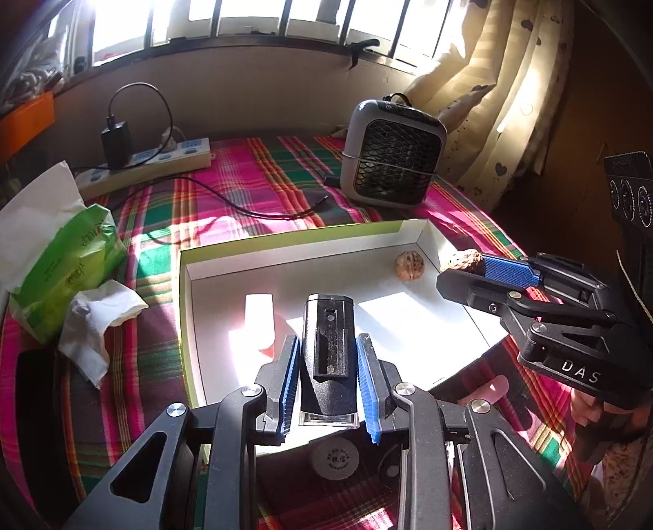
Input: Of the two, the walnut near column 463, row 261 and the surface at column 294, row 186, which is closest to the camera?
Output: The walnut near column 463, row 261
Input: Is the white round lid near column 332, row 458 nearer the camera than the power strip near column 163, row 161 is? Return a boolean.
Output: True
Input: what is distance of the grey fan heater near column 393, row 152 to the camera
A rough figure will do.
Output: About 0.25 m
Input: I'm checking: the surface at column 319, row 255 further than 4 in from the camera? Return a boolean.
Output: True
